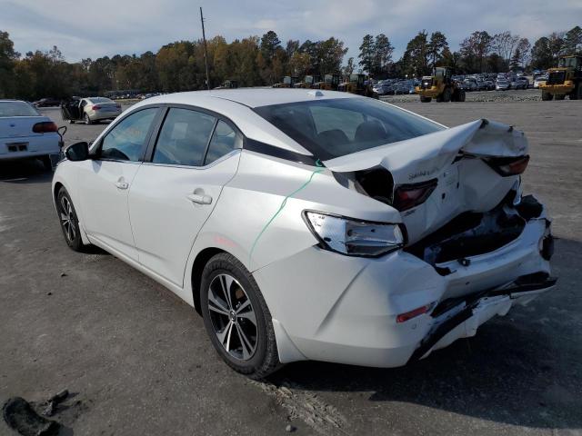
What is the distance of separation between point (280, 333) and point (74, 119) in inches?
1150

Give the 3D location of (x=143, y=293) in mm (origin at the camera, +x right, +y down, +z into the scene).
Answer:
(-1250, 642, 3926)

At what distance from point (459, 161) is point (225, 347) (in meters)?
1.75

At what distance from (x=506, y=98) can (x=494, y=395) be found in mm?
38178

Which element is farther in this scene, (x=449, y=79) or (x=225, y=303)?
(x=449, y=79)

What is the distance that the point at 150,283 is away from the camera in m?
4.11

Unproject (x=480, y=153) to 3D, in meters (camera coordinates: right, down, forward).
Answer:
(1.04, -0.35, 2.54)

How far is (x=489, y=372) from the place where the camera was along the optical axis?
263cm

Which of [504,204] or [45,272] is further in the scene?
[45,272]

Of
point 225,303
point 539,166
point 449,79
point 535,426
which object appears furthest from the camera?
point 449,79

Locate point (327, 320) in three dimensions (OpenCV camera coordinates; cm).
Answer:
(17, 48, 217)

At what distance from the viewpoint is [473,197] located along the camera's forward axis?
274 centimetres

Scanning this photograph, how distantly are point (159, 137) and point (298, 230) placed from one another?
1.70m

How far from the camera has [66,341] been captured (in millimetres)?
3225

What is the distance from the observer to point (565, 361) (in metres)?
2.70

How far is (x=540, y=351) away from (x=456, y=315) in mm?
966

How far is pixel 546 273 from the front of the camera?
2.71 metres

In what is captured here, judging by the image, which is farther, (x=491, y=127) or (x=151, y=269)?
(x=151, y=269)

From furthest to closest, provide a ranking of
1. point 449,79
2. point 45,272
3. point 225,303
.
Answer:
point 449,79 → point 45,272 → point 225,303

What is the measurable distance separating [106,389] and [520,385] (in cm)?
232

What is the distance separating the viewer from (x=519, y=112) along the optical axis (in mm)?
21281

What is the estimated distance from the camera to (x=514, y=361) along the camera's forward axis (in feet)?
8.92

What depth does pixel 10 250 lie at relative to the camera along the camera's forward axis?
17.1 feet
